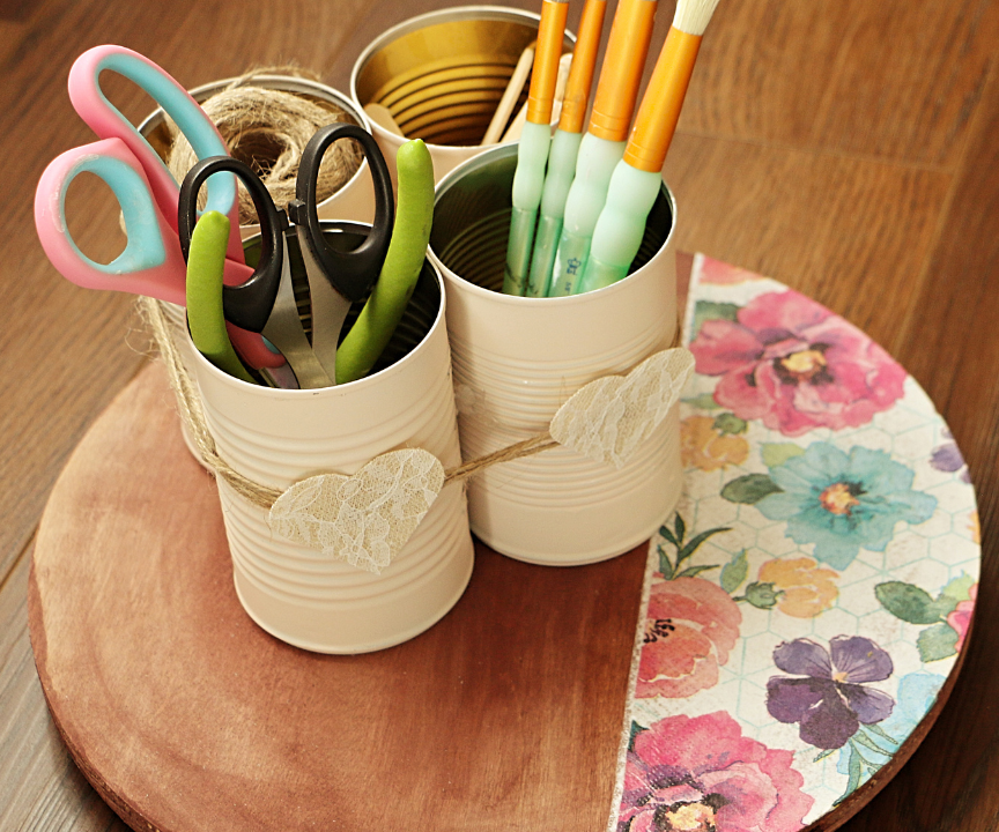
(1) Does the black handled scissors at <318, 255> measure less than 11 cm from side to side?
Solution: Yes
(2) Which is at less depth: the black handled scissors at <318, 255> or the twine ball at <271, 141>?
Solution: black handled scissors
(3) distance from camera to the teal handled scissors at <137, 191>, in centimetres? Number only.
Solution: 48.1
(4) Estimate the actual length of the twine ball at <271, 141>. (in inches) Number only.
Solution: 2.6
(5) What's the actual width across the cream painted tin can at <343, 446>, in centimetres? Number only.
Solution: 7.7
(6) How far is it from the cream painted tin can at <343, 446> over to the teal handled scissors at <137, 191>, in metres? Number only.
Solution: 0.094
